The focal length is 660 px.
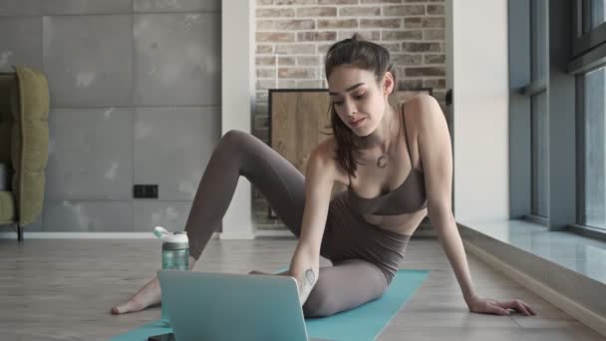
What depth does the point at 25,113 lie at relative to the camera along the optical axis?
4.71 meters

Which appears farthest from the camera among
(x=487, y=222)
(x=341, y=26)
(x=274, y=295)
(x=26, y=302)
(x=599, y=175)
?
(x=341, y=26)

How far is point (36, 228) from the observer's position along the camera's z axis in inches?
206

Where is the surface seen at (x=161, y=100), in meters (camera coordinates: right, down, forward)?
(-1.11, -0.55, 5.19)

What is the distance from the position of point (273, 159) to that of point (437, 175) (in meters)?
0.58

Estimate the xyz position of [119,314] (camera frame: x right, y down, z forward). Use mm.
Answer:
(-582, 456, 2098)

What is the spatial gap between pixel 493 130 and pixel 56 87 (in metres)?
3.36

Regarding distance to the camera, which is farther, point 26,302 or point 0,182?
point 0,182

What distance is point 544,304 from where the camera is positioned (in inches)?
88.4

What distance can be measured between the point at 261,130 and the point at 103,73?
1335 millimetres

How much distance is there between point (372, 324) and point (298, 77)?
11.4ft

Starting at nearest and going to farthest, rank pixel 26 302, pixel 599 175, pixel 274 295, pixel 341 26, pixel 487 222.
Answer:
pixel 274 295, pixel 26 302, pixel 599 175, pixel 487 222, pixel 341 26

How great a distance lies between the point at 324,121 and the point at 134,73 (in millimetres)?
1588

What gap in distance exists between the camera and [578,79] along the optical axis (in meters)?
3.22

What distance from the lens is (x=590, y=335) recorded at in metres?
1.79

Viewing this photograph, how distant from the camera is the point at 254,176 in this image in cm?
225

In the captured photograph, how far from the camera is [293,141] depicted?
4852 millimetres

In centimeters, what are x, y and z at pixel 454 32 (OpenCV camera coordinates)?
(104, -95, 457)

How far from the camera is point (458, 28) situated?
457 centimetres

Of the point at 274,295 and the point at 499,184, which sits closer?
the point at 274,295

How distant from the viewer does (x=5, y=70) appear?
5309 millimetres

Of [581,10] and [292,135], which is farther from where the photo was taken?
[292,135]

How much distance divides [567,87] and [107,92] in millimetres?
3470
